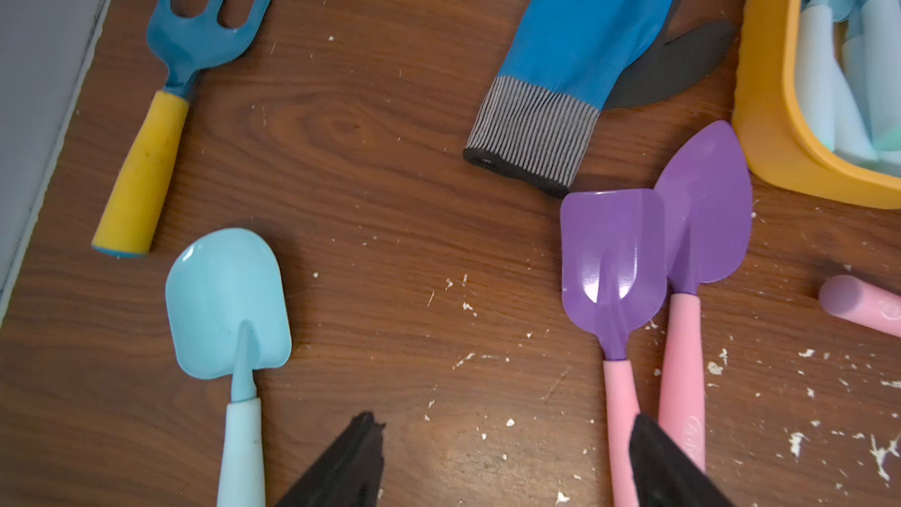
Imagine arms parked at each side of the frame. Which arm, right or left, would need to stretch less to reach the yellow handle located at <132, 210>? left
If I put my fingers on the left side of the yellow handle located at <132, 210>, from the camera's view, are they between the yellow handle located at <132, 210> and the purple shovel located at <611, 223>? no
If your eyes travel down the frame, which of the purple shovel or the pink handle located at <681, 399> is the final one they meet? the pink handle
If the photo is cropped starting at the upper edge, would the pink handle located at <681, 399> be removed before the yellow handle located at <132, 210>? no
Sliding the yellow box located at <788, 158> straight sideways out of the frame, which way is the shorter trip, right or left? right
From the camera's view, to sweep the purple shovel away from the gripper, do you sweep to the left? no
